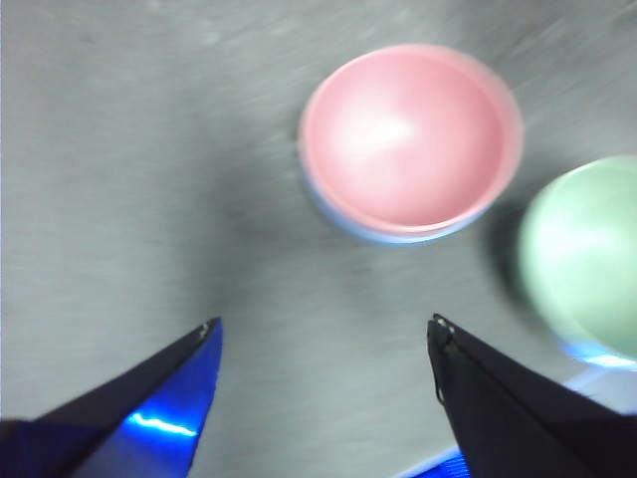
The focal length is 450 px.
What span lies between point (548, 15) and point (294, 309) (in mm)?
403

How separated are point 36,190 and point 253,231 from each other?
209mm

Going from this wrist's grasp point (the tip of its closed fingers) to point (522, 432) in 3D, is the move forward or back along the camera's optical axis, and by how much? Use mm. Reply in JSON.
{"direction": "back", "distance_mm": 50}

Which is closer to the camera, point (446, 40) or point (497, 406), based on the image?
point (497, 406)

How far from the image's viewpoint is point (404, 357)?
0.364 meters

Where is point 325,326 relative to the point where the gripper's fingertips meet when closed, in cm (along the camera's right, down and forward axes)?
(0.0, 4.5, 24.1)

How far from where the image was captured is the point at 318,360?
36.5 cm

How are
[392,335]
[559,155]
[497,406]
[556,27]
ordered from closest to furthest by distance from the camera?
1. [497,406]
2. [392,335]
3. [559,155]
4. [556,27]

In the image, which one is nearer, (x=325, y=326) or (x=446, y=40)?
(x=325, y=326)

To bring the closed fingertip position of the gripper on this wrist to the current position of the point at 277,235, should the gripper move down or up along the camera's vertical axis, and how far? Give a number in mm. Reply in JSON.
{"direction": "up", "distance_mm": 31}

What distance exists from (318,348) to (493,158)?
0.661ft

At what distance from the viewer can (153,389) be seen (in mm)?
90

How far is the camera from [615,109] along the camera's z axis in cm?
43.5

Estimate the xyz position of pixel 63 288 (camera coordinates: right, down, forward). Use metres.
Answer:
(-0.225, 0.042, 0.390)

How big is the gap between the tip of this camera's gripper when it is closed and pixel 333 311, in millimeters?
248

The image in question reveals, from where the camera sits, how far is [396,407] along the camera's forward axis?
352mm

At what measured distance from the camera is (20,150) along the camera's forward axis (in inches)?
17.25

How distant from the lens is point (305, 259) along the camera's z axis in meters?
0.394

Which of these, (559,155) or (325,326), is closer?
(325,326)

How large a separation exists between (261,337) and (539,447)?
31.1cm

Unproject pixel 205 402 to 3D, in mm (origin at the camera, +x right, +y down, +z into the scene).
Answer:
(-31, 42, 116)

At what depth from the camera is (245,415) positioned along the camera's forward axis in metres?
0.352

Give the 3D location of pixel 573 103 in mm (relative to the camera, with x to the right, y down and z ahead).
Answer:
(239, -132, 438)

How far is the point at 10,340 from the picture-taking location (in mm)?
375

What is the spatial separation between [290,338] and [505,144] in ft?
0.737

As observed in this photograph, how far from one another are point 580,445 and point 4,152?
52.1 centimetres

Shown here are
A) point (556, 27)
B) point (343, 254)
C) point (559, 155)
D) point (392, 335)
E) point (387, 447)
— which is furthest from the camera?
point (556, 27)
